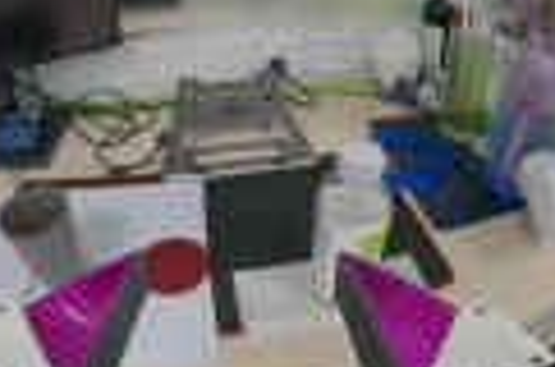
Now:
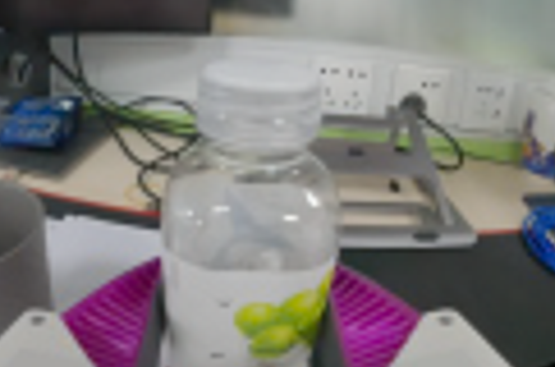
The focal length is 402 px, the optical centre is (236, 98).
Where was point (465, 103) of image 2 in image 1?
[321, 55]
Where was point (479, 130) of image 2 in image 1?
[335, 73]
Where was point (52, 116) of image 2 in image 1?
[28, 125]
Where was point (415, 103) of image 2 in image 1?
[277, 64]
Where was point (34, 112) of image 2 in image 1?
[13, 124]
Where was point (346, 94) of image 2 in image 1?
[226, 64]
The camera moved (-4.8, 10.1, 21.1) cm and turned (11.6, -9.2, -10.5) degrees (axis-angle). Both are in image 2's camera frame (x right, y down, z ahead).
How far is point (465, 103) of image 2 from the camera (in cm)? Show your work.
In image 1: (321, 55)
Lens distortion: too large to triangulate
Depth by eye ~ 50.7 cm
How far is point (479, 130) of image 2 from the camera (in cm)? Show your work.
In image 1: (335, 73)
Lens distortion: too large to triangulate
Depth by eye ~ 51.5 cm
